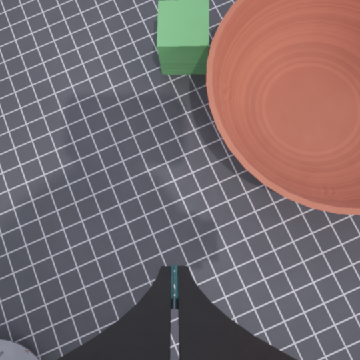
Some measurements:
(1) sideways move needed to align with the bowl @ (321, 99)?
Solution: 9.6 cm to the right to line up with the bowl @ (321, 99).
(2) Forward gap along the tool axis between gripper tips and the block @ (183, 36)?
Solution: 3.2 cm ahead.
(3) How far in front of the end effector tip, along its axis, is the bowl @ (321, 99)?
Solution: Around 4.5 cm forward.
